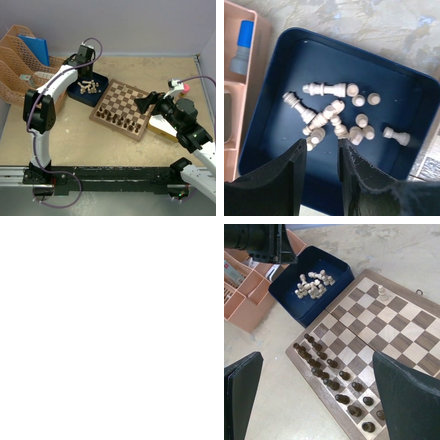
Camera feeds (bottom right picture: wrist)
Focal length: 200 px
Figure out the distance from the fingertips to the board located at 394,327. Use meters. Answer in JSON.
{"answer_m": 0.278}
